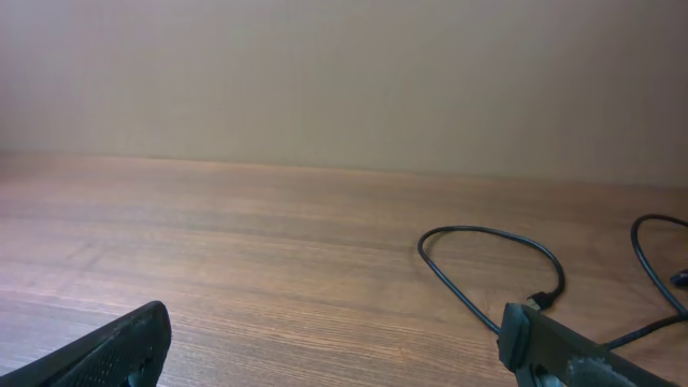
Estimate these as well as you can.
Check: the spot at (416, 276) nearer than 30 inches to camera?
Yep
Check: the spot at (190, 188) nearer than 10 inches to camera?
Nope
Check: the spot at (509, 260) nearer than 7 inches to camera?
Nope
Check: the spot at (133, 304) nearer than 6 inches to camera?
Nope
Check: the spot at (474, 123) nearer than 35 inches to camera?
Yep
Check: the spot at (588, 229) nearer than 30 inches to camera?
Yep
